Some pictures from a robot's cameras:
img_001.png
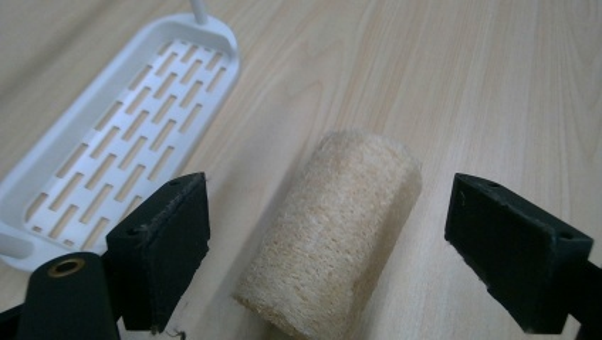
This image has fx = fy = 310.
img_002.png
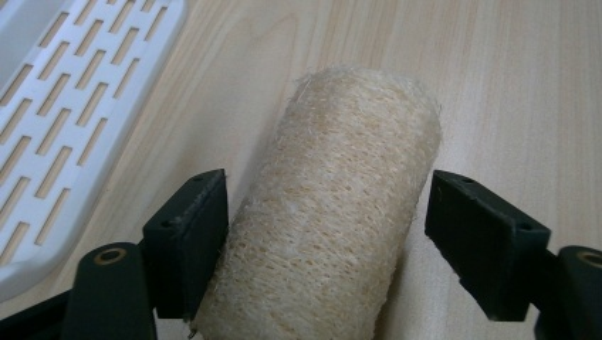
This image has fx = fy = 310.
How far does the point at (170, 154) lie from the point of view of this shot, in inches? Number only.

5

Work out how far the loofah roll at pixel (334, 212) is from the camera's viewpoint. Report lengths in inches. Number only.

3

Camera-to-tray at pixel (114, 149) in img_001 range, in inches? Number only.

7

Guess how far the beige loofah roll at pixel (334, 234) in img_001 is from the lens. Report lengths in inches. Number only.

4

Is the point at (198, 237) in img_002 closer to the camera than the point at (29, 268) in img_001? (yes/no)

yes

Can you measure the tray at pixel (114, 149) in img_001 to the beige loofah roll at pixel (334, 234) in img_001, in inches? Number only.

5

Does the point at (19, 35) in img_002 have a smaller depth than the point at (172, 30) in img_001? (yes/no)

yes

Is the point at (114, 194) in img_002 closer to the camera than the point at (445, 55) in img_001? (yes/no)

yes

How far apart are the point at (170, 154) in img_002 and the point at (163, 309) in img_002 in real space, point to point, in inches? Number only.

3

